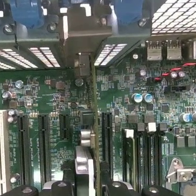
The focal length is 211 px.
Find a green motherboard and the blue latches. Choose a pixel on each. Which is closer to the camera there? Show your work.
Green motherboard: at (53, 92), depth ≈ 20.6 cm
Blue latches: at (26, 6), depth ≈ 8.2 cm
Compare the depths: 8.2 < 20.6
Answer: blue latches
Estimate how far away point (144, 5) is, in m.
0.094
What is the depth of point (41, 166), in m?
0.207
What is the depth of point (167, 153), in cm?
20.6
